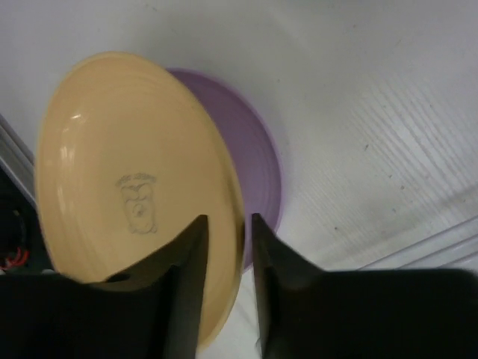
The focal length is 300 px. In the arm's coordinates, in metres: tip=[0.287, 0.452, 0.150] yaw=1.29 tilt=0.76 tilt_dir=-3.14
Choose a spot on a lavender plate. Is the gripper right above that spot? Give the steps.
Lavender plate: pixel (258, 165)
Where the gripper would land: (237, 212)
Offset right in the image ≈ -0.008 m (as if seen from straight overhead; perspective puts the point's pixel right of the landing spot)
Offset up in the image ≈ 0.016 m
Image right, in the arm's axes = (cos(yaw), sin(yaw)) = (cos(1.29), sin(1.29)) = (0.277, 0.961)
Image up, in the arm's axes = (-sin(yaw), cos(yaw)) = (-0.961, 0.277)
Move = offset right * image right + offset up * image up = -0.008 * (0.277, 0.961) + 0.016 * (-0.961, 0.277) = (-0.018, -0.003) m
New position = tip + move = (0.287, 0.452) + (-0.018, -0.003) = (0.269, 0.449) m
Length of the move = sqrt((-0.018)^2 + (-0.003)^2) = 0.018 m
Lined up (within 0.02 m)? 0.018 < 0.02, so yes
